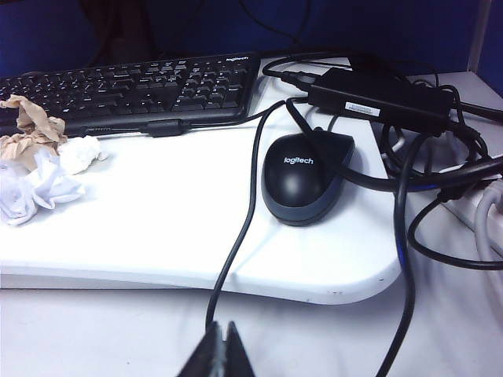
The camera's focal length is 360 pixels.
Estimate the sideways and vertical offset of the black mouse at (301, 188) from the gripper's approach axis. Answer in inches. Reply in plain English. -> The sideways and vertical offset from the gripper's axis to the black mouse at (301, 188) is 1.4 in to the right and 1.5 in down.
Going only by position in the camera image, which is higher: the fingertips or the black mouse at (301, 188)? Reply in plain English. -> In the camera image, the black mouse at (301, 188) appears higher than the fingertips.
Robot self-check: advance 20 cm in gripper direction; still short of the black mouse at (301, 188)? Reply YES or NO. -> NO
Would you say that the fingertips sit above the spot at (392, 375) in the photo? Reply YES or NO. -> YES.
